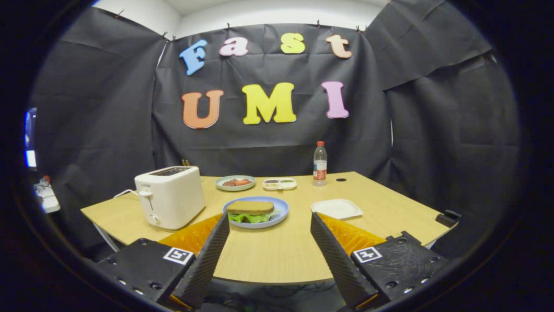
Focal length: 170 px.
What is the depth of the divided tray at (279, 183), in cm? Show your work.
Physical size: about 16.6 cm
Edge pixels: (262, 184), (297, 184)
Size in the image = 297 - 262 = 35 px
Distance from the camera = focal length * physical size / size in the image = 170 * 16.6 / 35 = 80.6 cm
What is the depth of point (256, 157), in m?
1.092
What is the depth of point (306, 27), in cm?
104.4
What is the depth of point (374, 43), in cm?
88.1
